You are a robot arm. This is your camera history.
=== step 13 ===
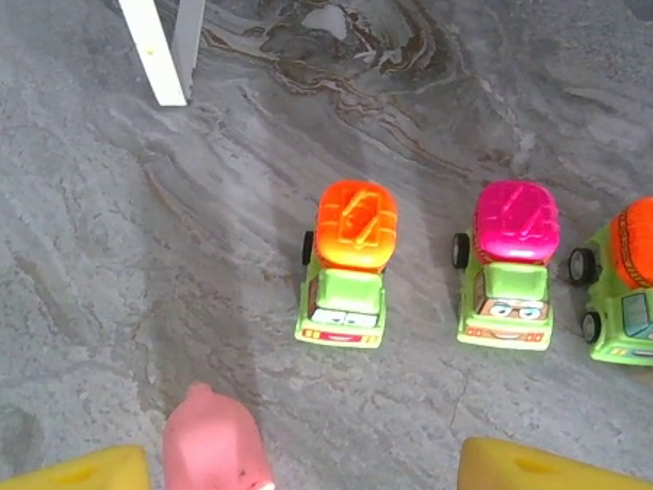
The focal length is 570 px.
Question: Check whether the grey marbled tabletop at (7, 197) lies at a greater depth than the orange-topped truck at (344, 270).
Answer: yep

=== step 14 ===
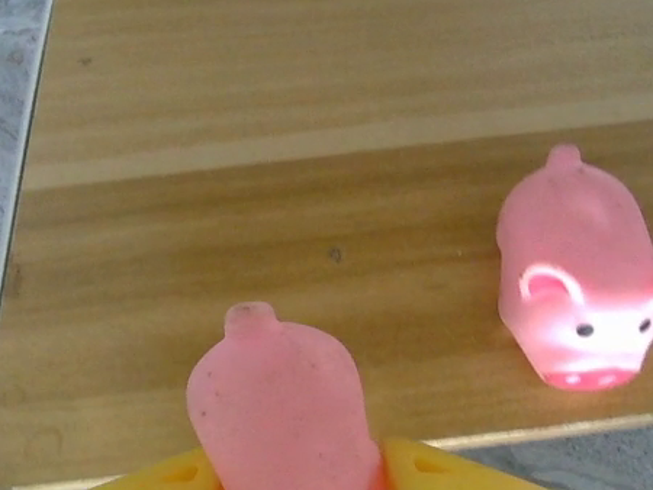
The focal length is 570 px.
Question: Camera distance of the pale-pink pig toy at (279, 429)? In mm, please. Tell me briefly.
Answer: Depth: 73 mm.

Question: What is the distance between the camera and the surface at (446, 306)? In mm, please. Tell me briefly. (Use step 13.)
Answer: That's 205 mm.

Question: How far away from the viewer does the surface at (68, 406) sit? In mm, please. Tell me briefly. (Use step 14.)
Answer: The camera is 123 mm from the surface at (68, 406).

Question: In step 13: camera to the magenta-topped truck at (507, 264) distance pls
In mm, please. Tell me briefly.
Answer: It's roughly 179 mm from the lens.

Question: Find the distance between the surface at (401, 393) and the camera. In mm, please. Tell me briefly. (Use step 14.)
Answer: 124 mm from the camera.

